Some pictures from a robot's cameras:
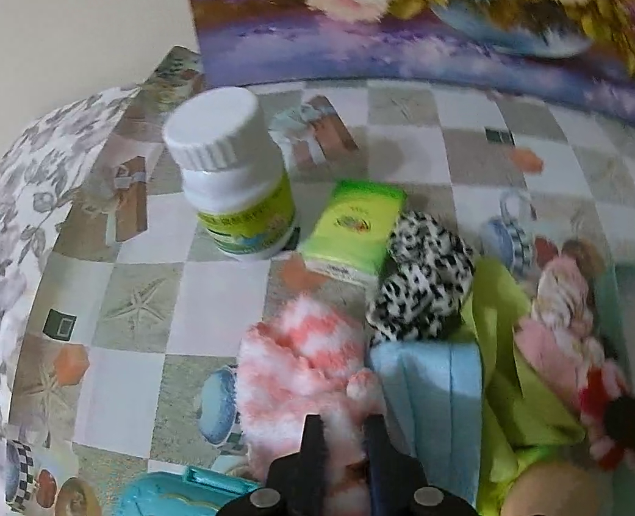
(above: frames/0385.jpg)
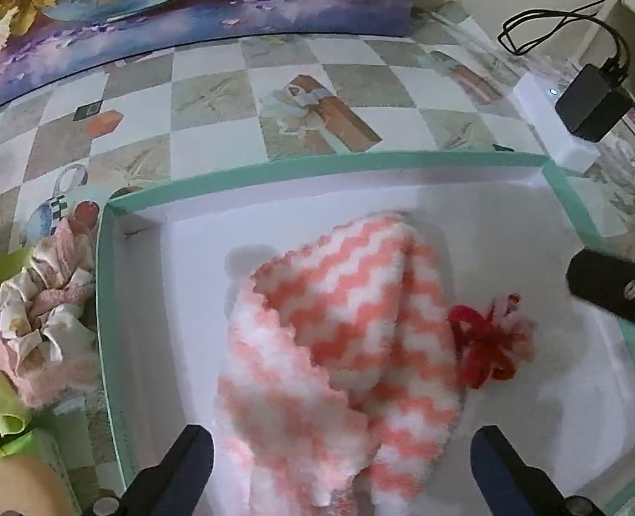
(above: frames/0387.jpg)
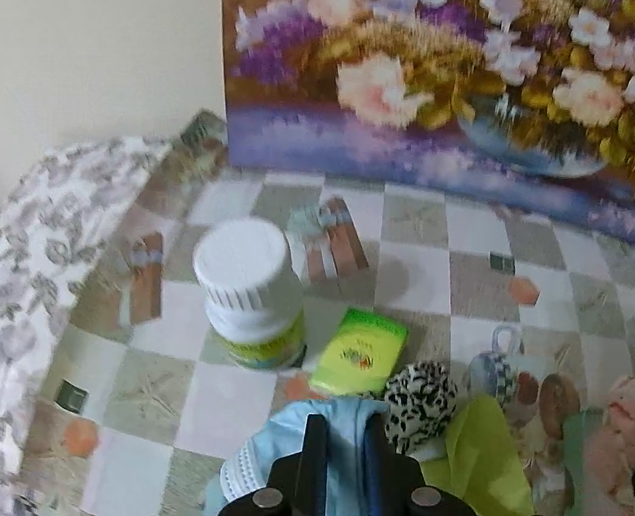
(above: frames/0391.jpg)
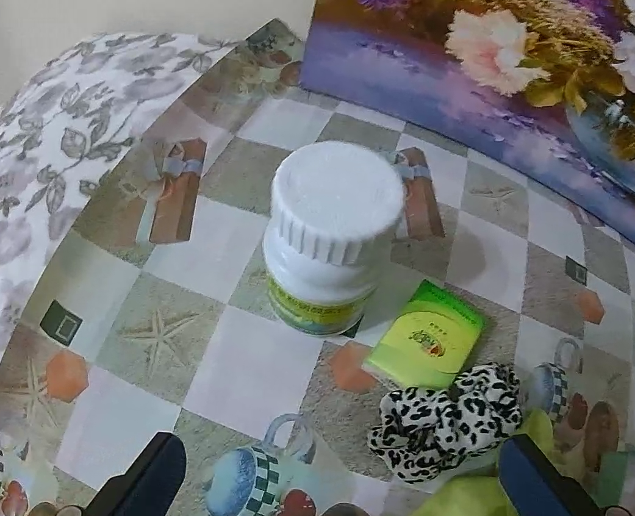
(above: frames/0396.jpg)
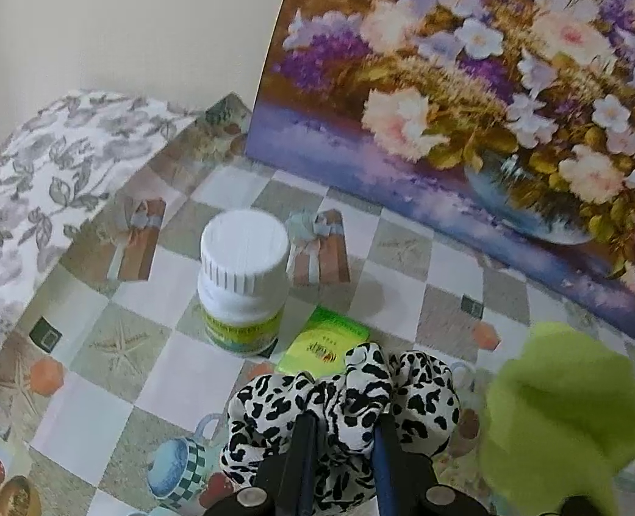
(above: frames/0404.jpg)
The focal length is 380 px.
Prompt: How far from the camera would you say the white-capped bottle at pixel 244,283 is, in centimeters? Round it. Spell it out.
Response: Twenty centimetres.

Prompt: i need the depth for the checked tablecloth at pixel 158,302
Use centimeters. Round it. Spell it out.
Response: Twenty-eight centimetres.

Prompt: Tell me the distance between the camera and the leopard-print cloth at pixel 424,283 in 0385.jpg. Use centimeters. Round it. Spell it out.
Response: Sixteen centimetres.

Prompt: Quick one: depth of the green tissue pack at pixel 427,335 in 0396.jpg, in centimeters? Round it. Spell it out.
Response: Twenty centimetres.

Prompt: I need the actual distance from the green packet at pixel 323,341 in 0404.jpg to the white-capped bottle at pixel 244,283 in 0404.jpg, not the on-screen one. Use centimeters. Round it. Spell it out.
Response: Nine centimetres.

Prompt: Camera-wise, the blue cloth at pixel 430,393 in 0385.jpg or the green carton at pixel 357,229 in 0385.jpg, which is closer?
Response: The blue cloth.

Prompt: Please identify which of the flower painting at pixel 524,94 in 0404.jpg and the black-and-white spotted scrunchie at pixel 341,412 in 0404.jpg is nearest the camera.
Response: The black-and-white spotted scrunchie.

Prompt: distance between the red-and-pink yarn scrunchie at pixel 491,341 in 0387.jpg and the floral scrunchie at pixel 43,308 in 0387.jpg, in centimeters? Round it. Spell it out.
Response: Twenty-two centimetres.

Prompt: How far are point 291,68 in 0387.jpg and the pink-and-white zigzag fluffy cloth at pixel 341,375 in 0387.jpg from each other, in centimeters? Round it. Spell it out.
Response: Twenty-six centimetres.

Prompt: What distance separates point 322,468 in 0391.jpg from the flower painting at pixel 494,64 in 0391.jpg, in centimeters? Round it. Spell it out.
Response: Thirty-four centimetres.

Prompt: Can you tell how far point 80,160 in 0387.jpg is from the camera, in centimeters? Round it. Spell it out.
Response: Twenty-two centimetres.

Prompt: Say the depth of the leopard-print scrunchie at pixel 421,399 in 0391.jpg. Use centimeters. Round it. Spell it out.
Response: Nineteen centimetres.

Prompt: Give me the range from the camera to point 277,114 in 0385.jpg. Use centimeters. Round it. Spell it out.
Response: Thirty-three centimetres.

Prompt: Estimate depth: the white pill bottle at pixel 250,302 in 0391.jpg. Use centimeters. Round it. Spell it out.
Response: Eighteen centimetres.

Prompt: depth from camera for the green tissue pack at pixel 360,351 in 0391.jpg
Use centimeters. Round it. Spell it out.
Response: Twenty-four centimetres.

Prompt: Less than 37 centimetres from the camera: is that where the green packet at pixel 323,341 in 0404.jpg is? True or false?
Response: True.

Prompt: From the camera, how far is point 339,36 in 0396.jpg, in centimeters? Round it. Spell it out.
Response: Twenty-nine centimetres.

